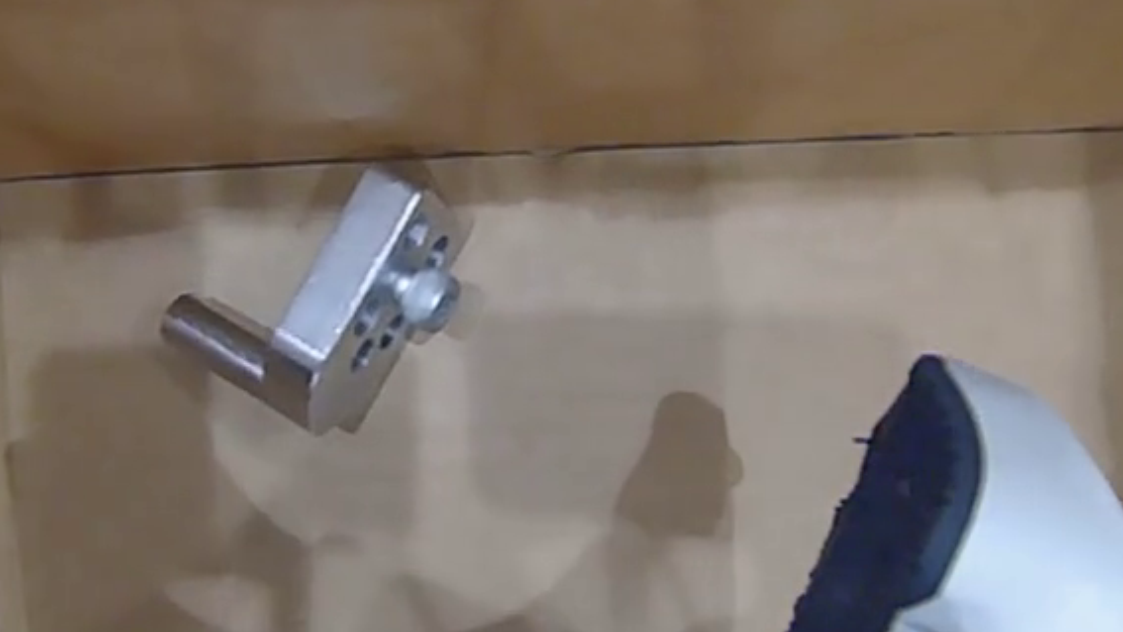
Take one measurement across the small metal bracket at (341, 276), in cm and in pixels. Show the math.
True size: about 4.4 cm
Endpoints: (242, 390), (422, 184)
Apparent size = sqrt((422 - 242)^2 + (390 - 184)^2) = 274 px
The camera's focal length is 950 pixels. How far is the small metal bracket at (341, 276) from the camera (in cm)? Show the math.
Depth = focal length * true size / apparent size = 950 * 4.4 / 274 = 15.3 cm
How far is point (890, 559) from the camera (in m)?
0.083
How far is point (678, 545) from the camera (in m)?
0.163
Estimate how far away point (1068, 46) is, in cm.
11.2
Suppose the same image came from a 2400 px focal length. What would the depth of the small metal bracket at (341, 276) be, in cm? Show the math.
Depth = focal length * true size / apparent size = 2400 * 4.4 / 274 = 38.5 cm
